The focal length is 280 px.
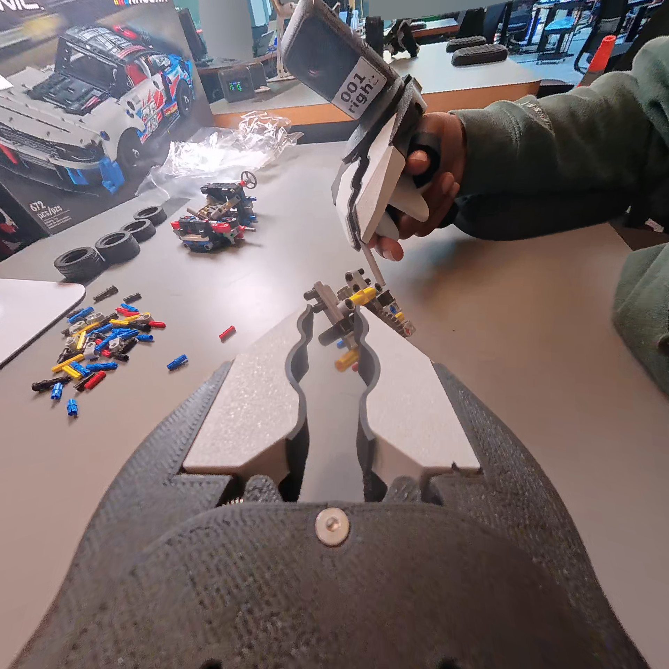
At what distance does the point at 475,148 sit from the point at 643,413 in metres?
0.240

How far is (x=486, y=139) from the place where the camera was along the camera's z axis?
0.255 metres

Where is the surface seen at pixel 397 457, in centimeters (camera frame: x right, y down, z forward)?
(1.5, 2.9, 6.7)

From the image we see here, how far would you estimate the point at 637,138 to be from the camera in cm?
25.9

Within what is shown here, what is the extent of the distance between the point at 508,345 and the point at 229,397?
20.2 centimetres

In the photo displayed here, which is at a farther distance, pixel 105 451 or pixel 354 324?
pixel 105 451

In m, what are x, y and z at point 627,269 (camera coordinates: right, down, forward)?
(0.241, -0.054, 0.231)

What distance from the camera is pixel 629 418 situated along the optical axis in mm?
162

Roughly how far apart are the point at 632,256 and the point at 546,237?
71 millimetres

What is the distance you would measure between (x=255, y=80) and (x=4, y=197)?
0.660 metres

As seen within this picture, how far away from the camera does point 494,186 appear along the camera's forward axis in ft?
0.918

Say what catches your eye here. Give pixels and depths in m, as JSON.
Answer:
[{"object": "thin grey axle", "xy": [374, 266], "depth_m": 0.181}, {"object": "partly built chassis", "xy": [217, 217], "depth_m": 0.346}, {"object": "green sleeve", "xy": [561, 163], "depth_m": 0.268}, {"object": "stray red pin", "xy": [227, 333], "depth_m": 0.243}]

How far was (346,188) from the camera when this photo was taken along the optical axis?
0.720ft

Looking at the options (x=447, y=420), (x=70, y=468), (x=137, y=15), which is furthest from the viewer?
(x=137, y=15)

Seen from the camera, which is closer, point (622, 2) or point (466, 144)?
point (466, 144)

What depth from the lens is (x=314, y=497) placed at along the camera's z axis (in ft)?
0.504

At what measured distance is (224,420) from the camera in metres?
0.075

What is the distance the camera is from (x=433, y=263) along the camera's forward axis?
0.926 ft
